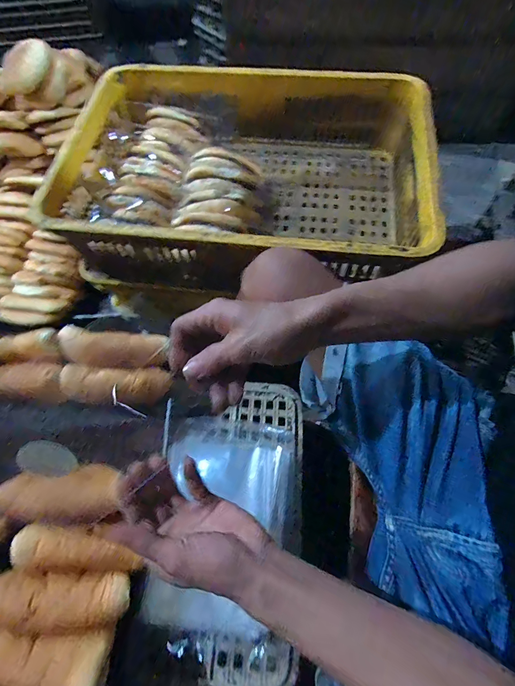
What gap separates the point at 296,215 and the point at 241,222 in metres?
0.147

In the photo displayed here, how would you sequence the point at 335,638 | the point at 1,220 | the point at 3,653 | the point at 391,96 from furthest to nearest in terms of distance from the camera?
1. the point at 1,220
2. the point at 391,96
3. the point at 3,653
4. the point at 335,638

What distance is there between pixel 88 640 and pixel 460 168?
130.4 centimetres

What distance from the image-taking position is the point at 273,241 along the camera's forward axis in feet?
1.476

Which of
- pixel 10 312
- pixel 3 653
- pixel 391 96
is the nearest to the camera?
pixel 3 653

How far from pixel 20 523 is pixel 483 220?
46.14 inches

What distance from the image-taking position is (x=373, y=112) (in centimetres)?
65.5

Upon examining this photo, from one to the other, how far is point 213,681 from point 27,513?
1.008 feet

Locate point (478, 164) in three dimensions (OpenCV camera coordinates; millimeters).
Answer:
(651, -525, 954)

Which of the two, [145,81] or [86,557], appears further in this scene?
[145,81]

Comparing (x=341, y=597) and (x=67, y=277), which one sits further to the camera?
(x=67, y=277)

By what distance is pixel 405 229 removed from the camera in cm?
55.6

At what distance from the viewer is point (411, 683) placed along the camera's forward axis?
226mm

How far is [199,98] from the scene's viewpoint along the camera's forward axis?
0.665 m

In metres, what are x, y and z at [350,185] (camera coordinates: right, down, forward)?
(0.195, -0.331, 0.682)

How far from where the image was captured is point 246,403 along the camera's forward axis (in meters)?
0.551

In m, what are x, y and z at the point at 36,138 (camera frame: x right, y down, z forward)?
(-0.597, -0.552, 0.877)

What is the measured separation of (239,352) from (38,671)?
377 millimetres

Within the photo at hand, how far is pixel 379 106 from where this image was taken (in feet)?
2.086

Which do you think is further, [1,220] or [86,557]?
[1,220]

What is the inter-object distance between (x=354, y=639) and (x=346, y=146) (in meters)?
0.813

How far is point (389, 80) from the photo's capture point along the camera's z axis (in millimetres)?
596

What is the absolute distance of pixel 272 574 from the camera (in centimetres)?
26.1
